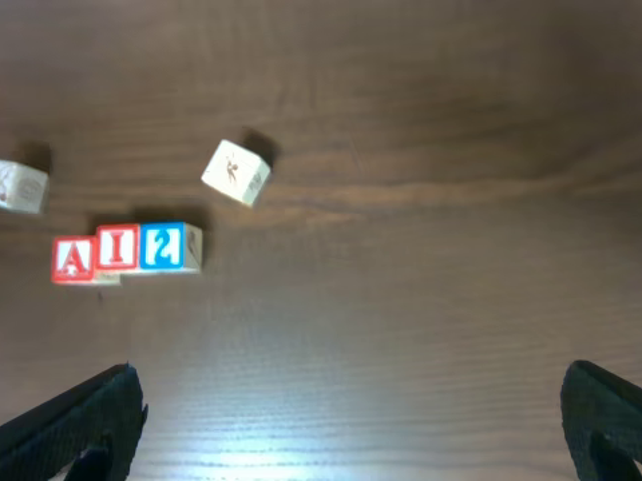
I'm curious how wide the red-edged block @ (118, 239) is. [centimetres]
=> 2.8
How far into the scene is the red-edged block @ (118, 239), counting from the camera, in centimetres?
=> 28.0
